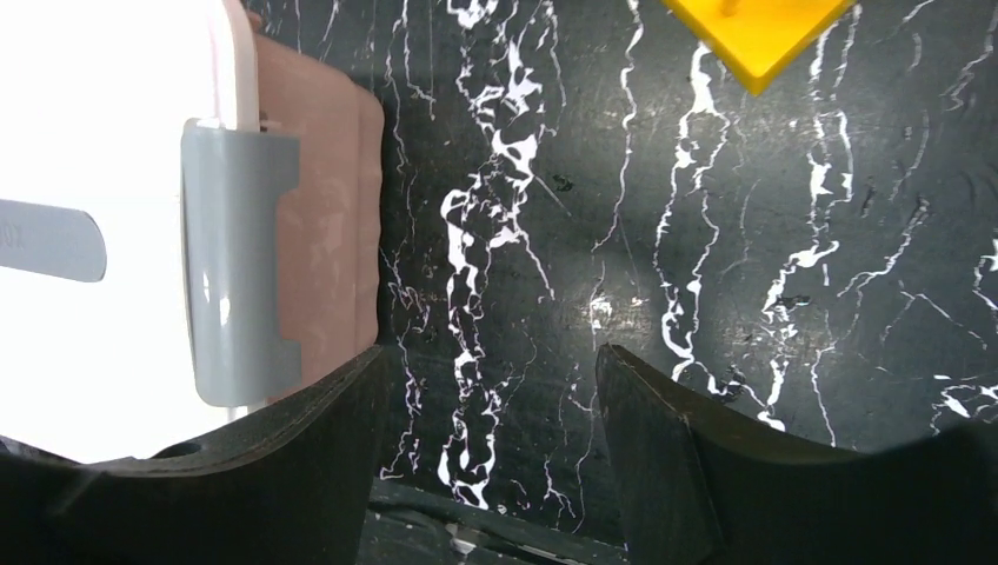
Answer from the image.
Along the gripper's pointing direction, would the grey latch @ (240, 164) lie beyond a 5 inches advance? Answer yes or no.
no

Can you confirm the grey latch @ (240, 164) lies to the right of the end effector? Answer yes or no.
no

